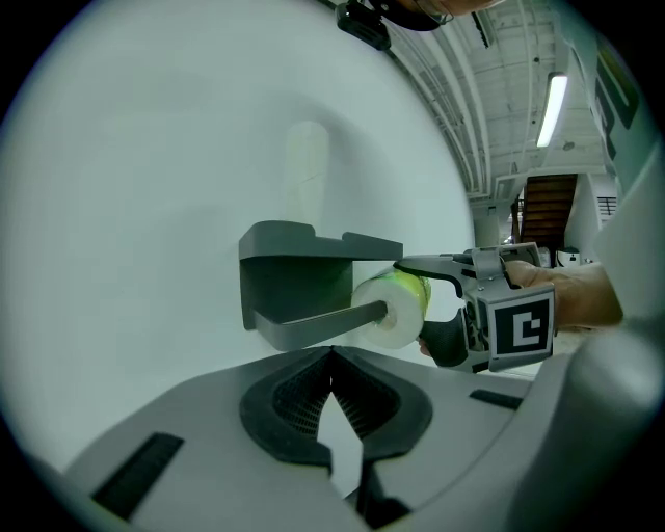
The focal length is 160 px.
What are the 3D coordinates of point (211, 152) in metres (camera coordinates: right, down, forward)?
(-0.130, -0.126, 0.124)

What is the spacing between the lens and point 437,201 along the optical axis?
0.593m

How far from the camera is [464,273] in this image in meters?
0.149

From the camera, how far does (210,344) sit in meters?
0.132

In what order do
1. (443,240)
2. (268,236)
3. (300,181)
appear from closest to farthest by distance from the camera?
(268,236)
(300,181)
(443,240)

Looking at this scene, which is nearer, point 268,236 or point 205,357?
point 268,236

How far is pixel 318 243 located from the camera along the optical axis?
0.103 metres

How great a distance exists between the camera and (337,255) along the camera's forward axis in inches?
4.49

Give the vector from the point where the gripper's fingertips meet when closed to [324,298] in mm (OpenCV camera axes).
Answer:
(-16, -8, 110)

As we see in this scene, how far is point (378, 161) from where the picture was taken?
1.005 ft

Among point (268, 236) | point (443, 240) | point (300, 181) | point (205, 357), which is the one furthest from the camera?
point (443, 240)

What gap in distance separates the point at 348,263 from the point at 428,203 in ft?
1.589

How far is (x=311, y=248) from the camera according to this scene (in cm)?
10.0

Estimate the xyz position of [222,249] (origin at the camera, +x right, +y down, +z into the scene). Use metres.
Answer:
(-0.110, -0.018, 0.143)

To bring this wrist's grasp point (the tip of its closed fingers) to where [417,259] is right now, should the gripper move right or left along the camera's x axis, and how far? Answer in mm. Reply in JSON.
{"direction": "right", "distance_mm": 101}

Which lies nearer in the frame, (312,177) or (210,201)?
(210,201)

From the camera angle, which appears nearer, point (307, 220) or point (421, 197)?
point (307, 220)

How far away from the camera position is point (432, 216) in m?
0.531

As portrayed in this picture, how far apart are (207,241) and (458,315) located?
11.52 inches

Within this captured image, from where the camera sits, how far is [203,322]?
0.129 m

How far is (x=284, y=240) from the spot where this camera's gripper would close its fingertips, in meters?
0.080

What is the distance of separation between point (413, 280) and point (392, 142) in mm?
412

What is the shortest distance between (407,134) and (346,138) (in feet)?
1.325

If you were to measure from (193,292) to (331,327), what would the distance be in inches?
5.44

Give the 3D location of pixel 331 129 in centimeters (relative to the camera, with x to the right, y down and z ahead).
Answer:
(0.3, -24.1, 22.3)

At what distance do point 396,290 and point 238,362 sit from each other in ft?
0.635

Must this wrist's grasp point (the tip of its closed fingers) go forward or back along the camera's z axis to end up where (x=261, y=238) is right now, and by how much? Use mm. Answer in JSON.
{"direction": "back", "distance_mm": 22}
